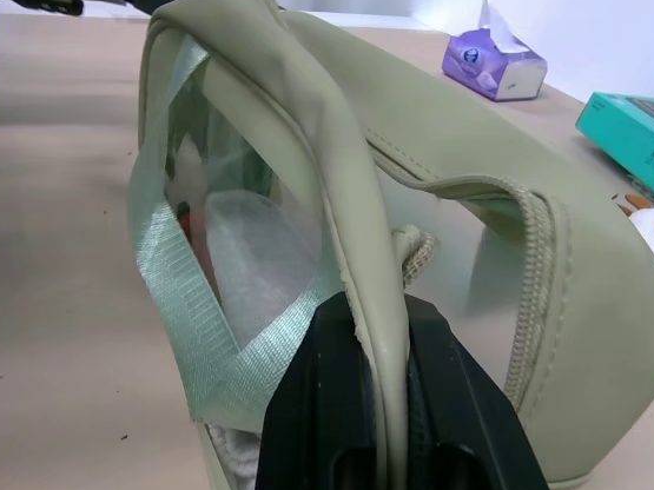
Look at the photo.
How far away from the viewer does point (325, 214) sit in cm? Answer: Roughly 9.0 cm.
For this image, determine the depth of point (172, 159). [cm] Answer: Roughly 19.0 cm.
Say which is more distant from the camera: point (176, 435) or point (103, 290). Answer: Point (103, 290).
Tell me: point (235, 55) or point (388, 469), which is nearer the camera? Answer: Point (388, 469).
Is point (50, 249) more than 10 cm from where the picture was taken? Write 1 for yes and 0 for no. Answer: 1
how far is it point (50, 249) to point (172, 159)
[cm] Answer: Roughly 15.5 cm.
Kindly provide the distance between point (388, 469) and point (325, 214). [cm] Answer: Roughly 4.7 cm.
